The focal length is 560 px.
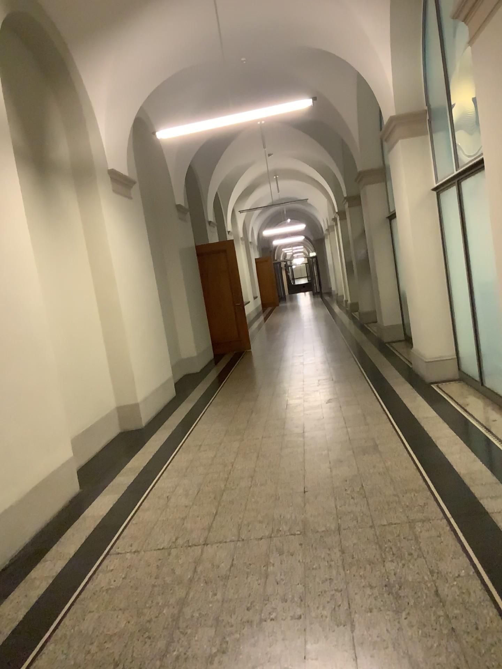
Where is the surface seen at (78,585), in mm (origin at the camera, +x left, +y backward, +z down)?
(953, -3057, 1389)

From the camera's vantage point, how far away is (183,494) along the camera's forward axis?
4.12 meters

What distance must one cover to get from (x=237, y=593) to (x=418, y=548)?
0.96m

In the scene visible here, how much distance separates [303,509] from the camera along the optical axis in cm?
356

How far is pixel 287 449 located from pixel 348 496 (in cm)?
113

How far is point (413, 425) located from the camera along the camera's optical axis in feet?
15.9

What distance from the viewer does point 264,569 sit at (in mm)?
2908

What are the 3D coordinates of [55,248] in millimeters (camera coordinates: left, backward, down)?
(1724, -4871, -738)

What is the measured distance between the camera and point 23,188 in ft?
14.2

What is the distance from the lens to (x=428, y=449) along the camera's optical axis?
168 inches

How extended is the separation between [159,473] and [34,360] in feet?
4.48

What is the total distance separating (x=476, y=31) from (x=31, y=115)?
3484 millimetres

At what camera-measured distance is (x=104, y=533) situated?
3.68 m

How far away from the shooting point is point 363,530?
3174 millimetres

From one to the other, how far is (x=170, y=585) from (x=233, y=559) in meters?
0.37

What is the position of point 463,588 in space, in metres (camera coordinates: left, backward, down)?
(-0.95, -2.51, 1.15)

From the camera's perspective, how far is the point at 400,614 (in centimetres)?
239
